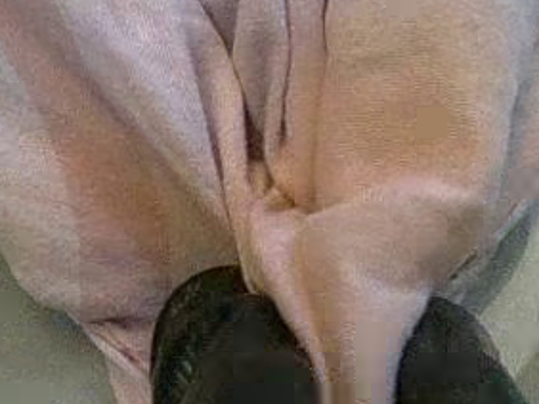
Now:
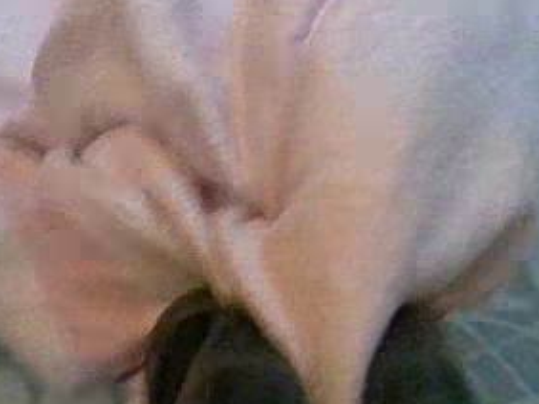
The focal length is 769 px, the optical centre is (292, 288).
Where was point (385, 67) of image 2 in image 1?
moved
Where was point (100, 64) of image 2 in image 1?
moved
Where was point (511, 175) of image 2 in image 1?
moved
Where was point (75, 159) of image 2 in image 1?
moved
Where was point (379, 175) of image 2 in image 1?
moved
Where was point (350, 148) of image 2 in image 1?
moved
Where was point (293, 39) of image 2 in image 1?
moved
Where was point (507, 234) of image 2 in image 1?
moved
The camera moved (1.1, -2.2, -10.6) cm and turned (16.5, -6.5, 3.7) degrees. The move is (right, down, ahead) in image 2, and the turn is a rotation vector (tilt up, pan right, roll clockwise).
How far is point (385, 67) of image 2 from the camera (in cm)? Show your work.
Same point in image 1: it moved, so can't triangulate
Depth ≈ 9.2 cm
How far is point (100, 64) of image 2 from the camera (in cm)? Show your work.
Same point in image 1: it moved, so can't triangulate
Depth ≈ 11.0 cm
